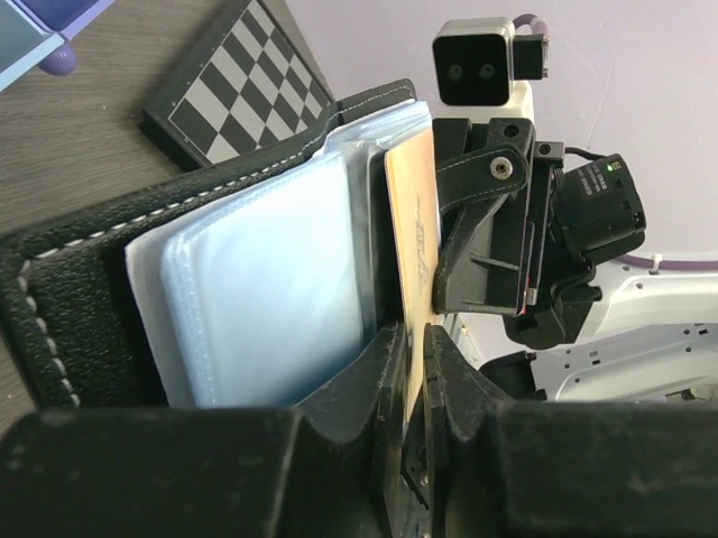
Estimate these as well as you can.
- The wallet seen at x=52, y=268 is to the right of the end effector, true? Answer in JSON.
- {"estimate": false}
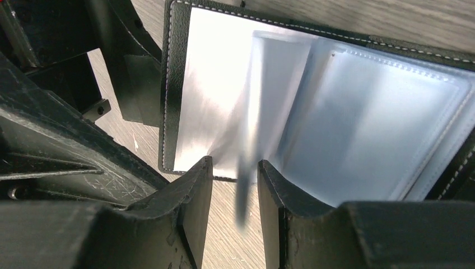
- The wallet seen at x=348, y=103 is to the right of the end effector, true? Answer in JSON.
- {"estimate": true}
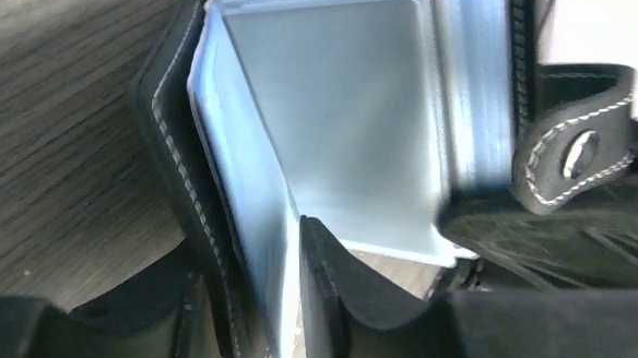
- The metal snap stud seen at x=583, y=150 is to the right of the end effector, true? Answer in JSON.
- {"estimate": true}
